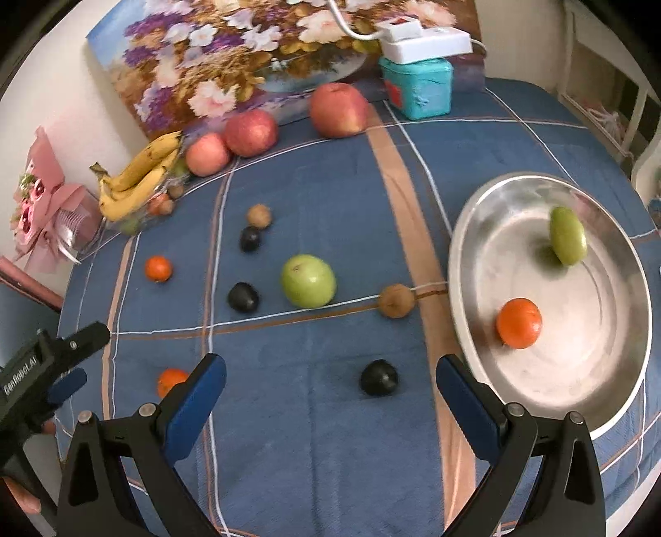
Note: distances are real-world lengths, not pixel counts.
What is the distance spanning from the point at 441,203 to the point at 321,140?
0.183m

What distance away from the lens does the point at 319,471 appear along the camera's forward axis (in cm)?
15.3

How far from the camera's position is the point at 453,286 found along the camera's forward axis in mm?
153

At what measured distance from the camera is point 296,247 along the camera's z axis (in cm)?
23.7

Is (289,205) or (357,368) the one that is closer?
(357,368)

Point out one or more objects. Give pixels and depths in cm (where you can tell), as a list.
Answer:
- kiwi [396, 300]: 17.3 cm
- steel dish [462, 247]: 16.3 cm
- white power strip [425, 39]
- small green fruit [567, 235]
- dark plum [378, 377]: 15.8 cm
- green apple [307, 281]: 17.2 cm

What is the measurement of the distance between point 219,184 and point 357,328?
0.282 meters

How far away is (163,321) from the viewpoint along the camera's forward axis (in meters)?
0.252

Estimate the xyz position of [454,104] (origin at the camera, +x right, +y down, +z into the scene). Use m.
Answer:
(0.186, -0.266, 0.274)

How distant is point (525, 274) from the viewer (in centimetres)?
16.8

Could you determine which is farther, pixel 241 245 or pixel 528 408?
pixel 241 245

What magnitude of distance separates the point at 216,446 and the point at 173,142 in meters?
0.386

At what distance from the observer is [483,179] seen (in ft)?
0.676

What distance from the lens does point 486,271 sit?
17.9 cm

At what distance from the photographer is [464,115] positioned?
0.850 ft

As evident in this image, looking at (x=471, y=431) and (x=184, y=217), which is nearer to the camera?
(x=471, y=431)

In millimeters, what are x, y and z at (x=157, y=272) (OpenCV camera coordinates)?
(-209, -14, 258)

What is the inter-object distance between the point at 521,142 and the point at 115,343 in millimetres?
623
